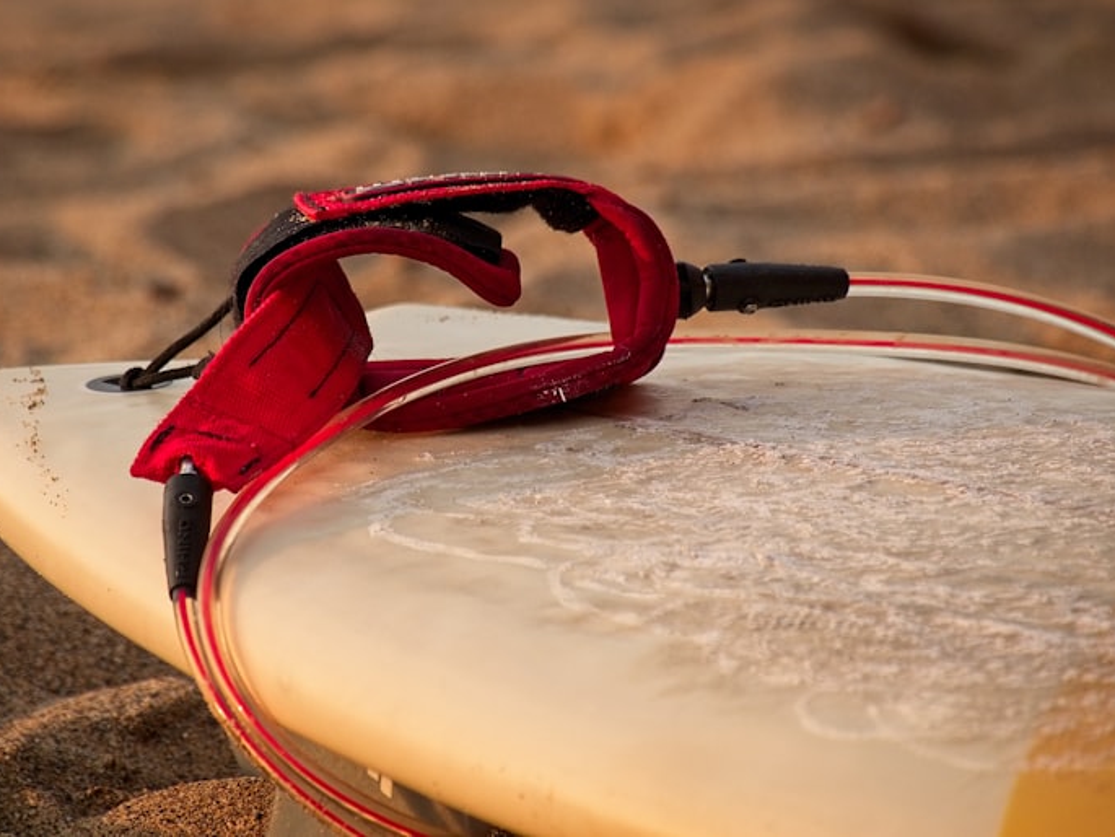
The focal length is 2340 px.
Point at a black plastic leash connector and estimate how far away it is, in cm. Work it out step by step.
Location: (757, 285)
Edges: (682, 289), (850, 282)
Span in pixels = √((850 - 682)² + (289 - 282)²) = 168 px
True span ≈ 5.8 cm
Depth = focal length · true span / span in pixels = 2340 · 5.8 / 168 = 80.8 cm
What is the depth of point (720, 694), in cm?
62.6
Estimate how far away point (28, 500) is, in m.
0.757
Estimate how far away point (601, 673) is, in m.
0.637
